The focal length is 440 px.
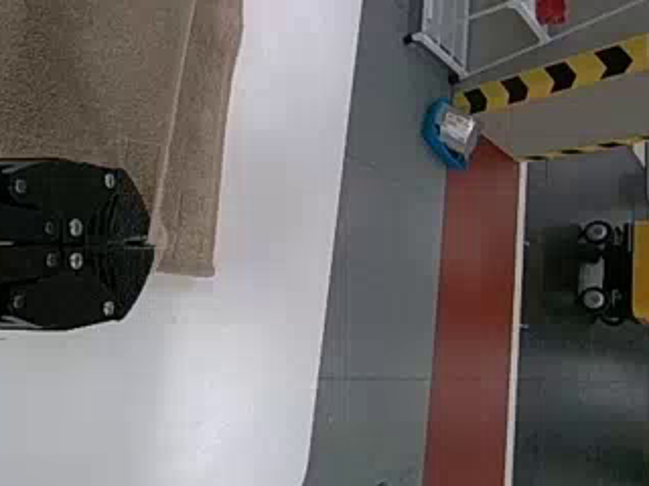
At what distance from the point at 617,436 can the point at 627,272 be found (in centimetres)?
166.1

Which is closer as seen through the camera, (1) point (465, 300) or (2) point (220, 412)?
(2) point (220, 412)

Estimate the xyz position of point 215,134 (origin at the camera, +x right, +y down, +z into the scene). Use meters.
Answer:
(-0.089, -0.089, 0.355)

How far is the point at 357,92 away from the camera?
5.621ft

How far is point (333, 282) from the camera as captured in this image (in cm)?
156.2

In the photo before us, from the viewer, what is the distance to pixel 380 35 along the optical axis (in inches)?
72.50

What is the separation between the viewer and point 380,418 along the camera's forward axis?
1.722 metres

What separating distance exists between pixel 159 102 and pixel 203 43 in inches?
3.28

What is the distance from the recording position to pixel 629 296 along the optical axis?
337.2cm

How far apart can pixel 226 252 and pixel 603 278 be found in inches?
160.16

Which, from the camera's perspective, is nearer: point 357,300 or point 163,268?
point 163,268

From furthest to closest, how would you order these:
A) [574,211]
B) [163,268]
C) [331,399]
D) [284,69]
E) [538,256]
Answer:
1. [574,211]
2. [538,256]
3. [331,399]
4. [284,69]
5. [163,268]

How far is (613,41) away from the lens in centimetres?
178.8

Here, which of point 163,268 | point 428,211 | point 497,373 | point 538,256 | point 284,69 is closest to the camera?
point 163,268

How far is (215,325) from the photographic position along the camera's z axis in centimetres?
35.0

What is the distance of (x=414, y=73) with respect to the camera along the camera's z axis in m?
2.017

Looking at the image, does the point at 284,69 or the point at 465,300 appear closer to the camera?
the point at 284,69

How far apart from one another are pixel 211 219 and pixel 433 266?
1800mm

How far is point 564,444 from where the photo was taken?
315.9cm

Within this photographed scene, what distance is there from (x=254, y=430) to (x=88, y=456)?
0.134 meters

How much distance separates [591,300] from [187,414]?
12.229 ft

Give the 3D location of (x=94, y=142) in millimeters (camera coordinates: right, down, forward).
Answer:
(-153, -67, 282)

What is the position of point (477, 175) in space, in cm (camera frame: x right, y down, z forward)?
(82.0, -36.6, 241.3)
